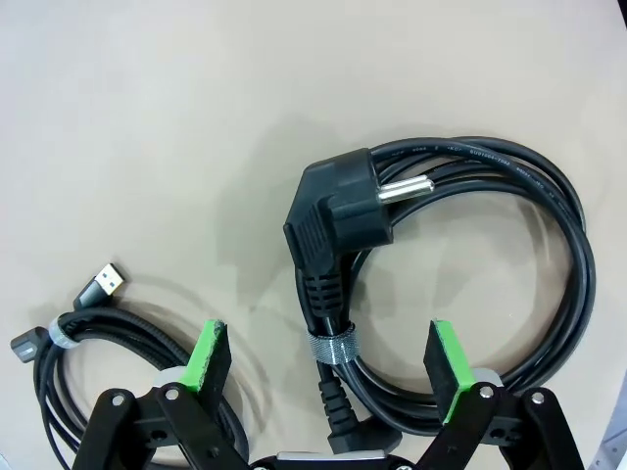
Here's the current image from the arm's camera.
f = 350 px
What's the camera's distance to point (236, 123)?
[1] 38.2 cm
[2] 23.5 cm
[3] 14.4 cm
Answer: 3
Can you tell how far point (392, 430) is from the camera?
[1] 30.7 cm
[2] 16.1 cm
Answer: 2
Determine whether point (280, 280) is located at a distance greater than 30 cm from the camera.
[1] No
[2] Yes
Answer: 1
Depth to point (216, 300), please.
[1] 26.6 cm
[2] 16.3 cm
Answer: 2
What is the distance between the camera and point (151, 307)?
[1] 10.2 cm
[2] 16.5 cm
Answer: 2
